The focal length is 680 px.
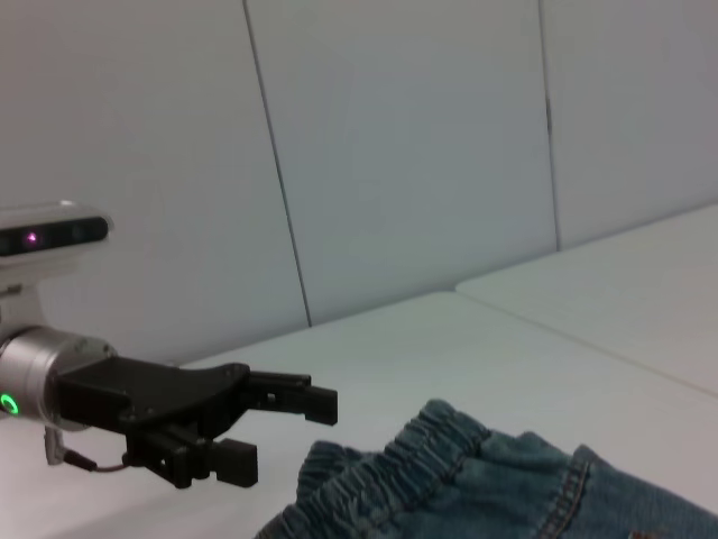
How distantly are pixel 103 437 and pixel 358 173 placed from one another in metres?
0.41

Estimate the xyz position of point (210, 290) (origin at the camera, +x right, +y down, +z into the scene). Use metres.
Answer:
(-0.184, 0.022, 0.804)

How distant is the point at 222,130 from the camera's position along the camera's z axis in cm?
76.8

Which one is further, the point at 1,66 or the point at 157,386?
the point at 1,66

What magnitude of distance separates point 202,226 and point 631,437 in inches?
19.91

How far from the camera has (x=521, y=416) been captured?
1.835 feet

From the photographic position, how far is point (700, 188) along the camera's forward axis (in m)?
1.06

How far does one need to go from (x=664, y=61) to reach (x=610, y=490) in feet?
2.50

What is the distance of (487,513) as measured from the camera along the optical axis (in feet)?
1.35

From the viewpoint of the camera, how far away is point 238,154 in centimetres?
78.1

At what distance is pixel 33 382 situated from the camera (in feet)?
1.34

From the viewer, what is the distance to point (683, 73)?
99.4 cm

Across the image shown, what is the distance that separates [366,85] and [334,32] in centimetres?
7.1

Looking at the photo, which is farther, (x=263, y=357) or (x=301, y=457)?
(x=263, y=357)

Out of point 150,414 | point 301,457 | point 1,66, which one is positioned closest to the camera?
point 150,414

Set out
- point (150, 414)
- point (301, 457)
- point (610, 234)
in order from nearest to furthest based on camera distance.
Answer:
point (150, 414), point (301, 457), point (610, 234)

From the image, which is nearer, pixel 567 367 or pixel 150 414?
pixel 150 414

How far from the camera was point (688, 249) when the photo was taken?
2.942 feet

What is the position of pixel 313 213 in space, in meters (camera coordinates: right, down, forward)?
(-0.064, -0.070, 0.832)

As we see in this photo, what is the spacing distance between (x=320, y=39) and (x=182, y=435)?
0.55 m

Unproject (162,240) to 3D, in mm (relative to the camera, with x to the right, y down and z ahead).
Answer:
(-230, -34, 771)

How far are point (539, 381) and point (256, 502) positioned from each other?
0.887 feet

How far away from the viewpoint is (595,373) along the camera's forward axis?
61.0cm
